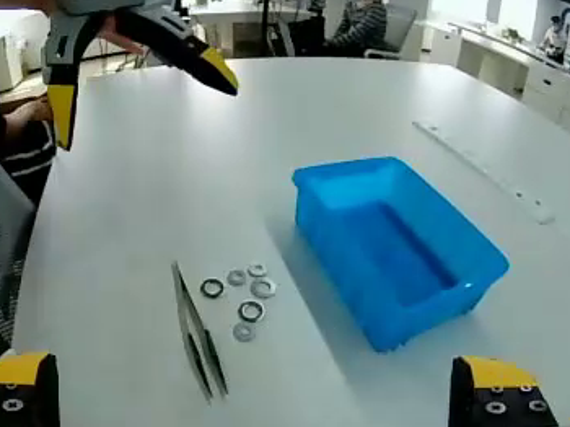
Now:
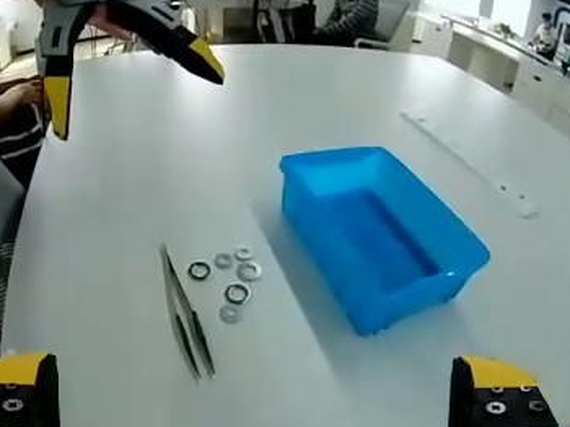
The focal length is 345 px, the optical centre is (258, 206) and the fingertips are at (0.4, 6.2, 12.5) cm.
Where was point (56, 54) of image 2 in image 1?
[61, 63]
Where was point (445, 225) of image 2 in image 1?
[462, 235]
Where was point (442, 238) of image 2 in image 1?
[459, 249]
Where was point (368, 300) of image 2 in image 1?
[386, 315]
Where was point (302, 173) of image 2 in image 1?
[315, 186]
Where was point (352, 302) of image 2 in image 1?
[368, 317]
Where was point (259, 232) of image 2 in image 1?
[273, 247]
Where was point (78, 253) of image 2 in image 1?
[90, 271]
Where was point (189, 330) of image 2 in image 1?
[201, 350]
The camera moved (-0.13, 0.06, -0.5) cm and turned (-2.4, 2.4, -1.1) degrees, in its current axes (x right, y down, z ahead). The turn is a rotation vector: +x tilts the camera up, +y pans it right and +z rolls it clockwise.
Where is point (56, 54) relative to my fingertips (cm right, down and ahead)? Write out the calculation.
Same point in image 1: (61, 63)
Lens distortion: too large to triangulate
Estimated depth ≈ 21.9 cm
Right of the camera ≈ -15.9 cm
Down from the camera ≈ -12.0 cm
Offset = (right, down, depth) − fingertips = (-15.9, -12.0, 21.9) − (0.4, 6.2, 12.5) = (-16.3, -18.2, 9.4) cm
Would closing now pinch that exact spot? no
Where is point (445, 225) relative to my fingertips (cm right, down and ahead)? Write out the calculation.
Same point in image 1: (462, 235)
Lens distortion: too large to triangulate
Estimated depth ≈ 26.6 cm
Right of the camera ≈ 16.2 cm
Down from the camera ≈ 1.7 cm
Offset = (right, down, depth) − fingertips = (16.2, 1.7, 26.6) − (0.4, 6.2, 12.5) = (15.8, -4.5, 14.1) cm
Would closing now pinch that exact spot? no
